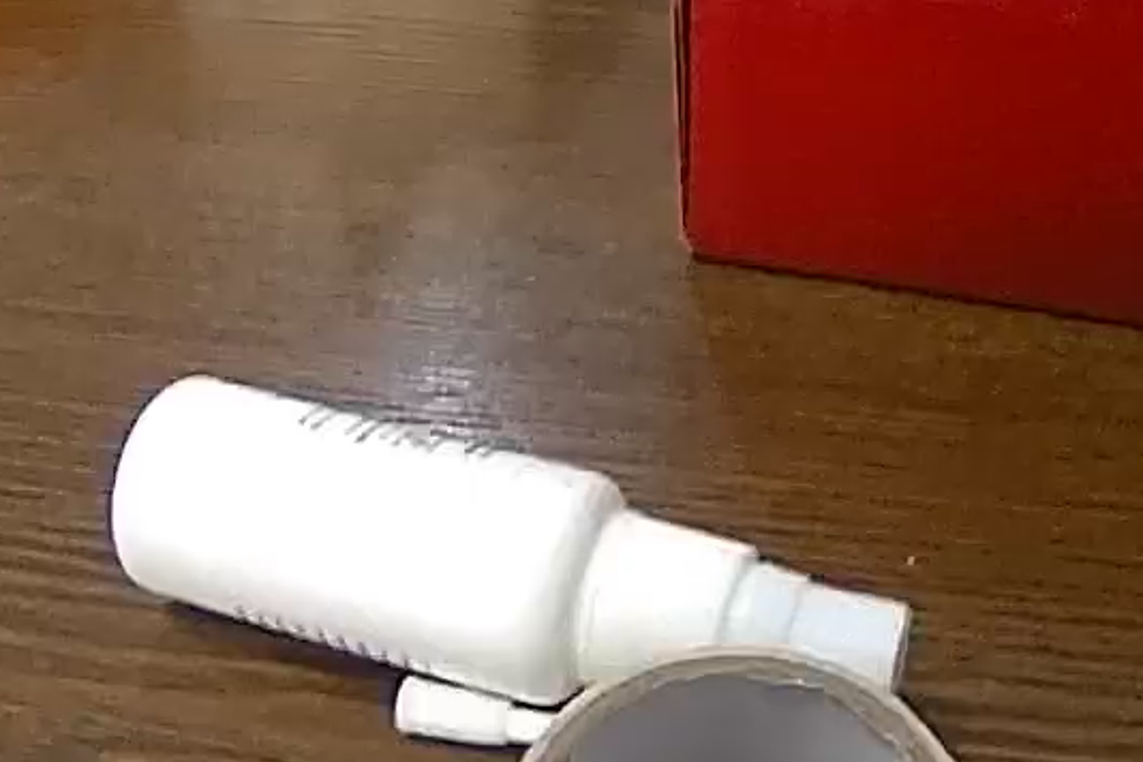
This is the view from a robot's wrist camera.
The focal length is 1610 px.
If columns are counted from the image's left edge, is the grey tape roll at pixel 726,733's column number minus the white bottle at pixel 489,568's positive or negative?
positive
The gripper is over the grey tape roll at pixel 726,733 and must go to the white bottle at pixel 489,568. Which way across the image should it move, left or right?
left
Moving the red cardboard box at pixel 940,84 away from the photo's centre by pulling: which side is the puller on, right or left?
right
